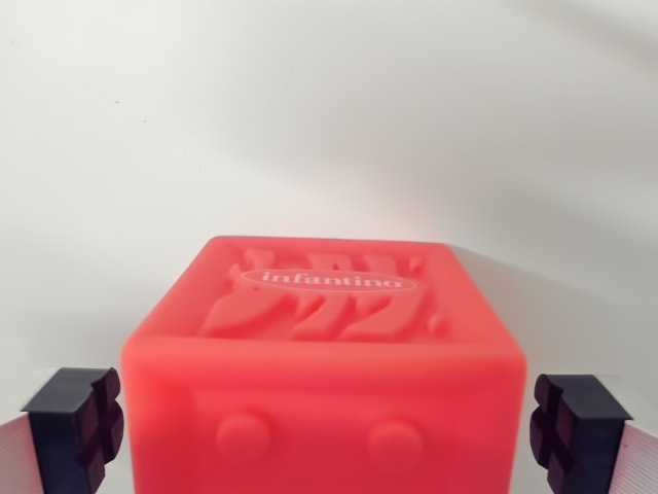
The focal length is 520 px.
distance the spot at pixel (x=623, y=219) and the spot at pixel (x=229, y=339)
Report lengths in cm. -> 9.1 cm
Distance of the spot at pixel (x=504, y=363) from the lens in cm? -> 7.1 cm
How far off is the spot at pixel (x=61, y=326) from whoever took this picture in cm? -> 12.4 cm
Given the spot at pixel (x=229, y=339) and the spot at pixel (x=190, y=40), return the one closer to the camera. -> The spot at pixel (x=229, y=339)
